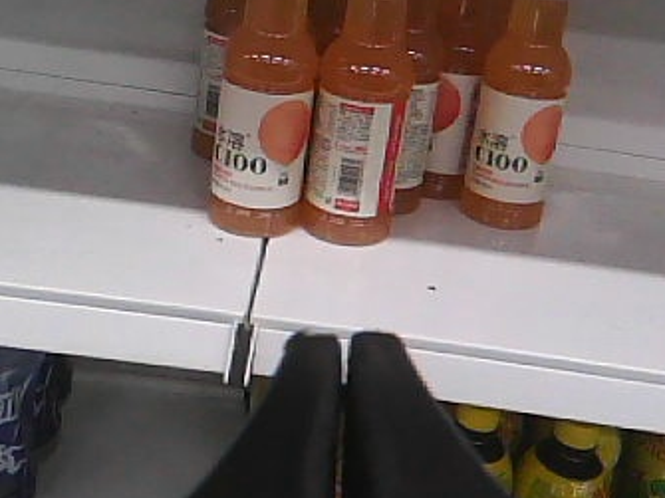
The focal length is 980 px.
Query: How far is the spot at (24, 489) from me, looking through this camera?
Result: The spot at (24, 489) appears at a camera distance of 827mm.
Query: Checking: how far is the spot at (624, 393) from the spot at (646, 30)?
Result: From the spot at (624, 393) to the spot at (646, 30) it is 386mm.
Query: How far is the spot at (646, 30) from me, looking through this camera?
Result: The depth of the spot at (646, 30) is 833mm.
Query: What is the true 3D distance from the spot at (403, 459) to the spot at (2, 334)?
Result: The distance of the spot at (403, 459) from the spot at (2, 334) is about 523mm.
